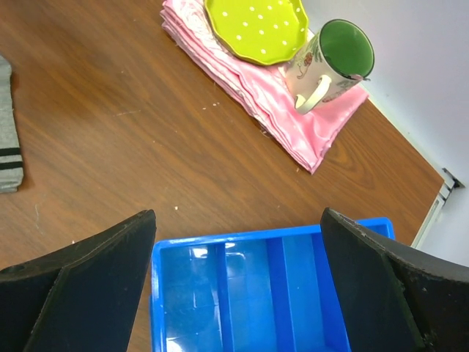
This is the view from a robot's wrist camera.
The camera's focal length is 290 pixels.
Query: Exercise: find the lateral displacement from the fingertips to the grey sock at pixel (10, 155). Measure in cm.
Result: 29.4cm left
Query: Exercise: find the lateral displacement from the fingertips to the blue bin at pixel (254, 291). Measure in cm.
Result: 2.3cm right
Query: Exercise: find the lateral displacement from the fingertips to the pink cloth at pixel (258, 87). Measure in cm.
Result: 3.0cm right
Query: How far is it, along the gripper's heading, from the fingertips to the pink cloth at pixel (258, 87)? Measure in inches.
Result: approximately 13.3in
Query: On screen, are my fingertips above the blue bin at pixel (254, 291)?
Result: yes
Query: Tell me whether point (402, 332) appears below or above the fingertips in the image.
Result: below
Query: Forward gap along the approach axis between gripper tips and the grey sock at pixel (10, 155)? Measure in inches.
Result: approximately 6.9in
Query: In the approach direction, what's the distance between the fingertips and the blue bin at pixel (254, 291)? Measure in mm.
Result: approximately 66mm
